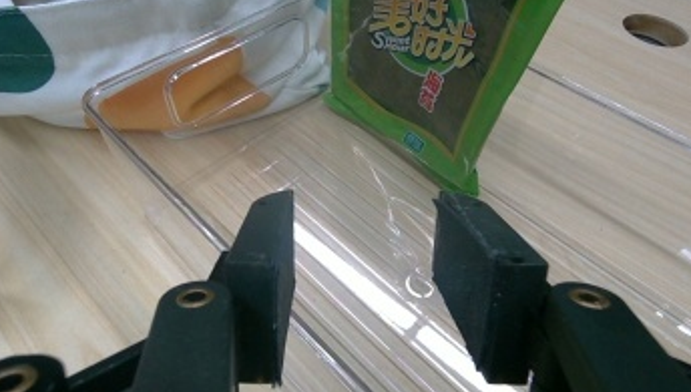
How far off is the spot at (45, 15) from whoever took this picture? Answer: 17.2 centimetres or so.
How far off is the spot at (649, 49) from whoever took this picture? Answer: 35.0 centimetres or so.
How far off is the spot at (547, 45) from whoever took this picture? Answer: 34.5 centimetres or so.
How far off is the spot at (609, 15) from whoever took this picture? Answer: 37.9 centimetres or so.
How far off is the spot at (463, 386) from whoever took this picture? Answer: 18.3 centimetres or so.
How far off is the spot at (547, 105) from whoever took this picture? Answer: 30.0 centimetres or so.
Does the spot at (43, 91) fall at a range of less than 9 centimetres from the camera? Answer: No
